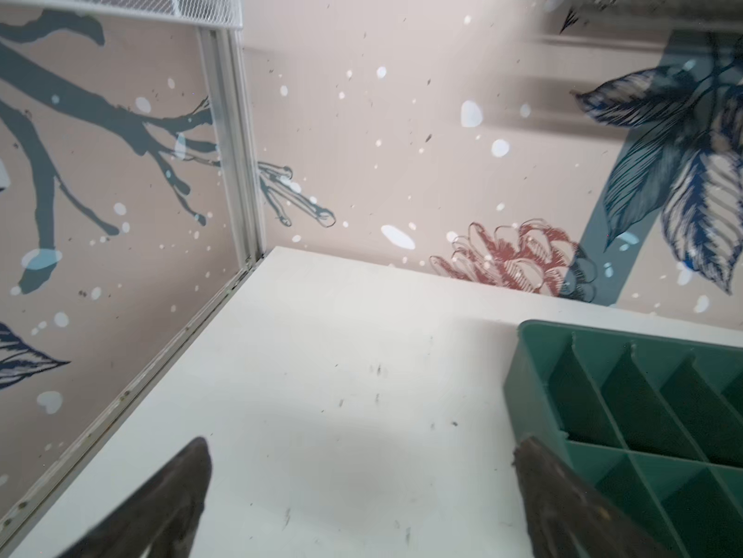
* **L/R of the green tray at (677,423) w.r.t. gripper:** right
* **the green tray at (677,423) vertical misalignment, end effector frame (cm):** 14.0 down
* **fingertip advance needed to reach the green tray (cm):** 12.0
